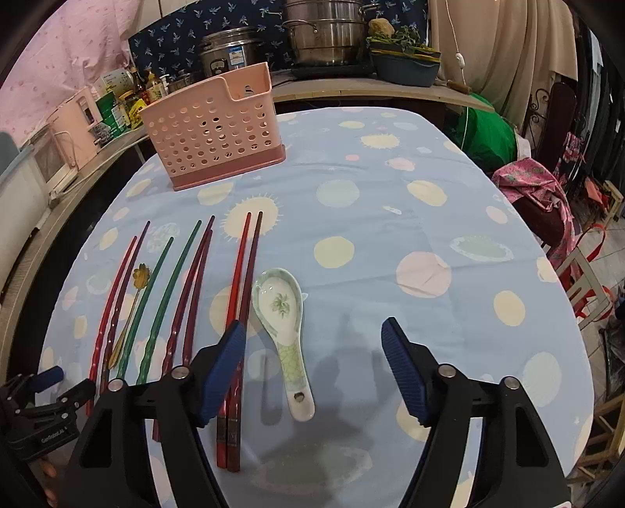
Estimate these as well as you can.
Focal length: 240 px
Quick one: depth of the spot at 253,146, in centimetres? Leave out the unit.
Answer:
29.9
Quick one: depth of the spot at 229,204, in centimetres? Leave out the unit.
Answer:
27.1
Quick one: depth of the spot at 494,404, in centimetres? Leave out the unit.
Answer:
5.6
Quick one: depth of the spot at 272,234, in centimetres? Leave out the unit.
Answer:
23.1
